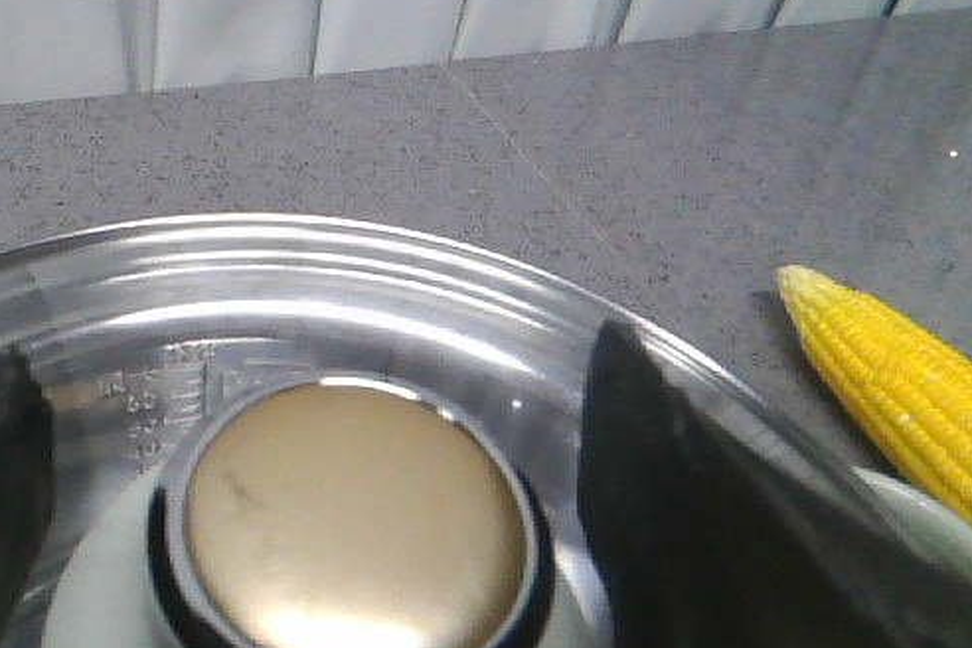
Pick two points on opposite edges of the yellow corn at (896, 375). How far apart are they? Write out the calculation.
Real size: about 4.5 cm
Edge pixels: (854, 418), (937, 336)
Size in pixels = sqrt((937 - 854)^2 + (418 - 336)^2) = 117 px
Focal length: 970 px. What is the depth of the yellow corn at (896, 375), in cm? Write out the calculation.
Depth = focal length * real size / size in pixels = 970 * 4.5 / 117 = 37.3 cm
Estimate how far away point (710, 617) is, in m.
0.084
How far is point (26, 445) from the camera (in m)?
0.101
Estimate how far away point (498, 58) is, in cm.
61.4
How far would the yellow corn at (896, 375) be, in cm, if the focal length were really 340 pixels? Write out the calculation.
Depth = focal length * real size / size in pixels = 340 * 4.5 / 117 = 13.1 cm
